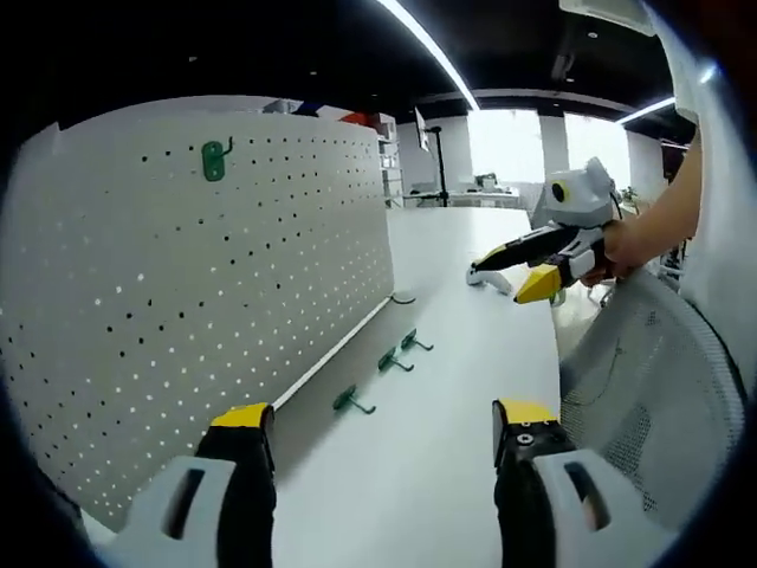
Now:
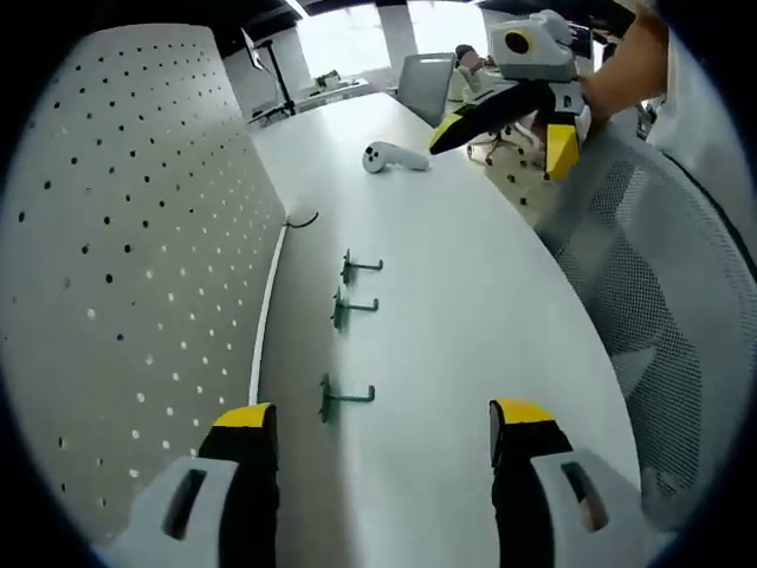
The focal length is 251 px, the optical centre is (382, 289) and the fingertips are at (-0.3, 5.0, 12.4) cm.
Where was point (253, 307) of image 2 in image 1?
[329, 341]
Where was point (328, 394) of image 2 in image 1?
[348, 396]
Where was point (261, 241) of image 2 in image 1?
[364, 300]
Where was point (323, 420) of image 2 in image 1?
[334, 408]
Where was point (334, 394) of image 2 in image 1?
[352, 398]
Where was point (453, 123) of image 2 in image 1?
[497, 252]
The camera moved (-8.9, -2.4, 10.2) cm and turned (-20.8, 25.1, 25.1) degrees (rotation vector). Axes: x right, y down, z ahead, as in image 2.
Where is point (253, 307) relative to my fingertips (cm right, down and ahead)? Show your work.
Match in image 1: (329, 341)
Lens distortion: too large to triangulate
Depth ≈ 25.5 cm
Right of the camera ≈ -14.4 cm
Down from the camera ≈ 2.0 cm
From the fingertips = (right, down, depth) - fingertips = (-14.4, 2.0, 25.5) - (-0.3, 5.0, 12.4) = (-14.1, -3.0, 13.1) cm
Would the fingertips close on that exact spot? no
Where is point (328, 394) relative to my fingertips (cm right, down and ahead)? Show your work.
Match in image 1: (348, 396)
Lens distortion: too large to triangulate
Depth ≈ 19.8 cm
Right of the camera ≈ -4.6 cm
Down from the camera ≈ 9.0 cm
From the fingertips = (right, down, depth) - fingertips = (-4.6, 9.0, 19.8) - (-0.3, 5.0, 12.4) = (-4.3, 4.0, 7.4) cm
Would the fingertips close on that exact spot? no
